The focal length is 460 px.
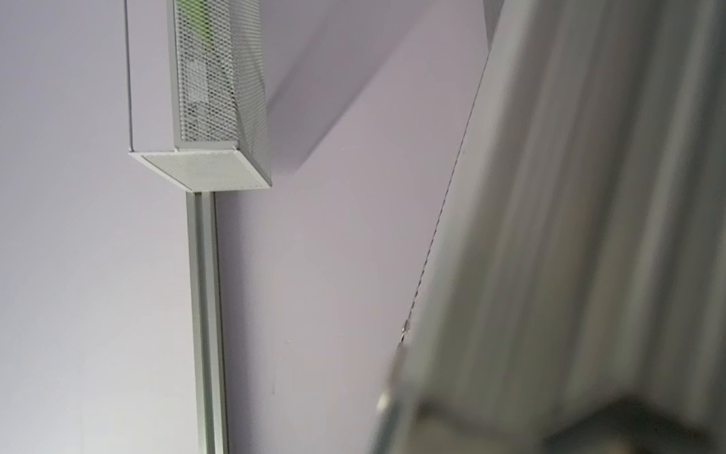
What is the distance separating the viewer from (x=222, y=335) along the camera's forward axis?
0.600 m

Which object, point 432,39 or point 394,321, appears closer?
point 394,321

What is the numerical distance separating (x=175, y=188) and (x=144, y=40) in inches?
7.35

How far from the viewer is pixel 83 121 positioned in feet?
2.202

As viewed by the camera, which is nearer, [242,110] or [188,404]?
[242,110]

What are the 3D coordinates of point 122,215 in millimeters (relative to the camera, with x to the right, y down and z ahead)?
(-299, -10, 646)

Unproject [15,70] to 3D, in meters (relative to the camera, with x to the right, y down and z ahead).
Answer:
(-0.439, -0.184, 0.692)

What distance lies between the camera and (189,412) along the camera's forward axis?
59.7 cm

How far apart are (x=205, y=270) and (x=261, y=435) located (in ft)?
0.675

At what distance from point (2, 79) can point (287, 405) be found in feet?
1.772

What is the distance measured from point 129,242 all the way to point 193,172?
0.522 feet

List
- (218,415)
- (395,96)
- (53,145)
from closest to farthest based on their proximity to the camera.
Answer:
(218,415) < (395,96) < (53,145)

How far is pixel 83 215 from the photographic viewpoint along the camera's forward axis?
0.653m

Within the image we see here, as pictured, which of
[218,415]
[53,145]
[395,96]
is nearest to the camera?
[218,415]

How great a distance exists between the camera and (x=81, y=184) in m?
0.659

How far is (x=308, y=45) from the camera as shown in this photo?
0.654 m

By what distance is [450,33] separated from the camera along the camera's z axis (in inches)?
24.59

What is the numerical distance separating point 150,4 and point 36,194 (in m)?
0.272

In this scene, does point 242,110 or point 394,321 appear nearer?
point 242,110

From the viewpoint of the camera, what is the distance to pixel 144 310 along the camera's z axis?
2.048 feet

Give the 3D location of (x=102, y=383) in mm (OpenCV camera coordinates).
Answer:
(-318, 186, 618)

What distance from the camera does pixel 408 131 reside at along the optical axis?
24.25 inches

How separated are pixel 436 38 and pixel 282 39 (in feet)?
0.679
